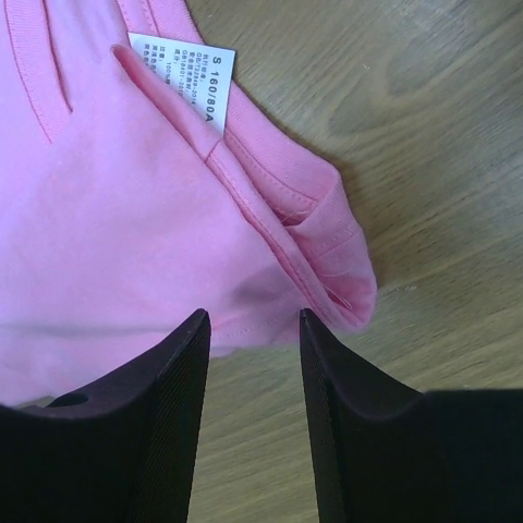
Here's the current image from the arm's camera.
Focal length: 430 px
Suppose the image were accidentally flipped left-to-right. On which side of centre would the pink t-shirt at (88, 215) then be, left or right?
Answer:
Right
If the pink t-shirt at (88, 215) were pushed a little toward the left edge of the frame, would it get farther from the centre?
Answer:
Yes
